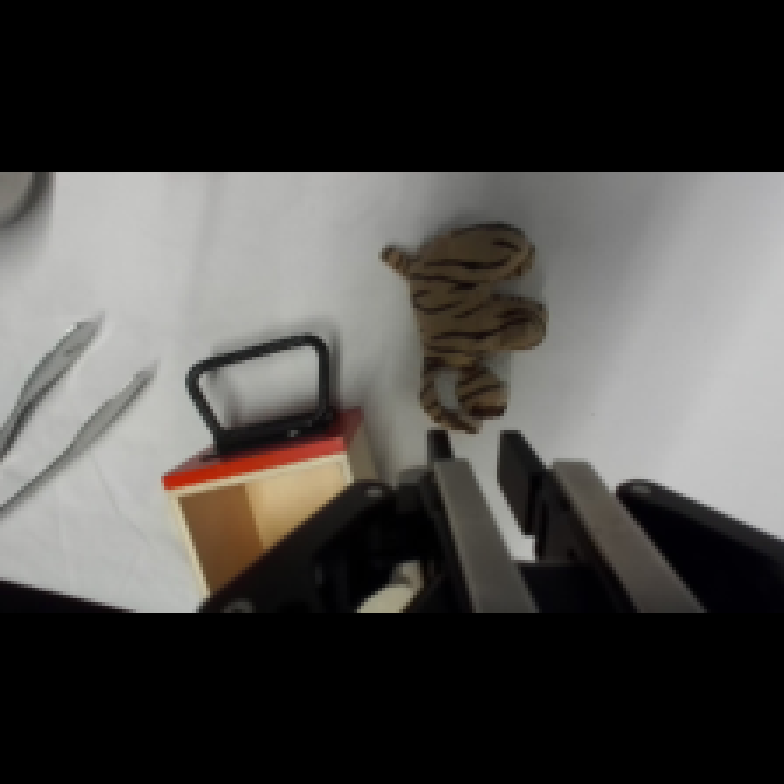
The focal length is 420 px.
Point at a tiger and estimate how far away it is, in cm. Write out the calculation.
Pixel: (470, 316)
Edges: (451, 227), (501, 413)
Size in pixels = √((501 - 451)² + (413 - 227)²) = 193 px
Actual size ≈ 11.8 cm
Distance = focal length × actual size / size in pixels = 420 × 11.8 / 193 = 25.7 cm
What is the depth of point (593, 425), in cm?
33.3
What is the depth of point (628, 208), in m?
0.291
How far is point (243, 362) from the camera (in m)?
0.301
